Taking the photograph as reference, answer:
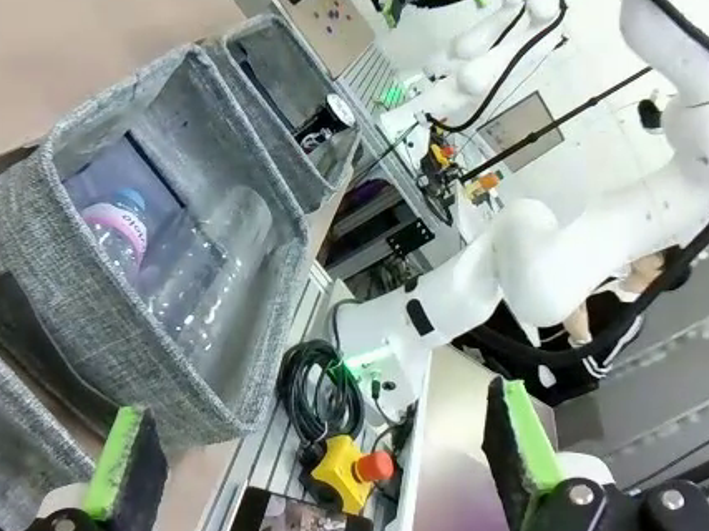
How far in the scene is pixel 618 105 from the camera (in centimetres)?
307.4

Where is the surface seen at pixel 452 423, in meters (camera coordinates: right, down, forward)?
(0.181, 0.286, 1.061)

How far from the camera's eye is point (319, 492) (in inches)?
29.66

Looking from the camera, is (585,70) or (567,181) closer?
(585,70)

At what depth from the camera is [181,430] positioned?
35.1cm

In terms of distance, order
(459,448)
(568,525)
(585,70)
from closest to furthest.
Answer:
(568,525), (459,448), (585,70)

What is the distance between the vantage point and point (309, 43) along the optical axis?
5.642 feet

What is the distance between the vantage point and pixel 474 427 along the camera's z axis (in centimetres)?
109.7

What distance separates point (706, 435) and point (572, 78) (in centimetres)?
199.6

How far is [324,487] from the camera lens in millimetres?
751

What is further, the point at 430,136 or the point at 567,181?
the point at 567,181

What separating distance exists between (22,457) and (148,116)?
1.124 feet

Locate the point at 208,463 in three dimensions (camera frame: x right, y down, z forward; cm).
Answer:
(-10.9, 15.2, 43.3)

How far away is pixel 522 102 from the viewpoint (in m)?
2.533

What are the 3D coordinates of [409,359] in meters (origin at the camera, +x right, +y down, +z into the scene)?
(0.087, 0.147, 0.940)

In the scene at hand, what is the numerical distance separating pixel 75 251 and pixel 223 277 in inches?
8.25

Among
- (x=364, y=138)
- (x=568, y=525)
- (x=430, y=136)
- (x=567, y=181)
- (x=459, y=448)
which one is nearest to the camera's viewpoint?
(x=568, y=525)

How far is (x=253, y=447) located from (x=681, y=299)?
3.424 metres

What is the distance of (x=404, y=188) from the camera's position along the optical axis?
191.1 centimetres

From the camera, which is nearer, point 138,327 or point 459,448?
point 138,327

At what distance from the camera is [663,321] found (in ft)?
10.922

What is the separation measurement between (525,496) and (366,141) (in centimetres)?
179.9

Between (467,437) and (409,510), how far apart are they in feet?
0.854
